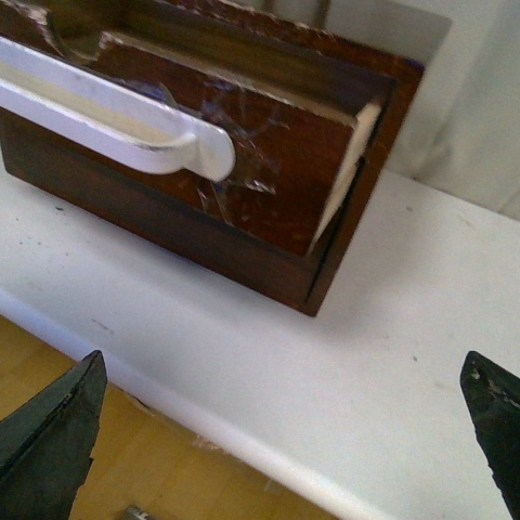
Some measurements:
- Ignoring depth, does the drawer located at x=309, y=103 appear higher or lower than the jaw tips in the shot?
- Higher.
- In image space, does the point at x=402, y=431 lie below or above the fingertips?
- Below.
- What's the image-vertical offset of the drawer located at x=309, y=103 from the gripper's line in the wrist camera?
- 3.5cm up.
